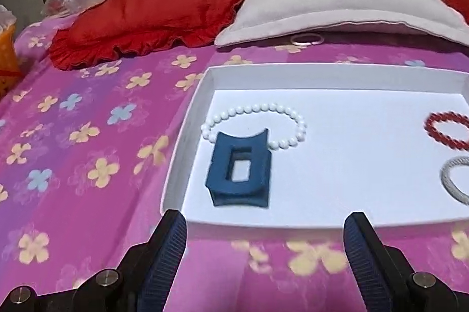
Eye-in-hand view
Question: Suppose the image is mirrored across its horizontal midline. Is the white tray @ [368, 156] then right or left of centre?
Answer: right

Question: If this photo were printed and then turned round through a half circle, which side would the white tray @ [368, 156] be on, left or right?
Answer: left

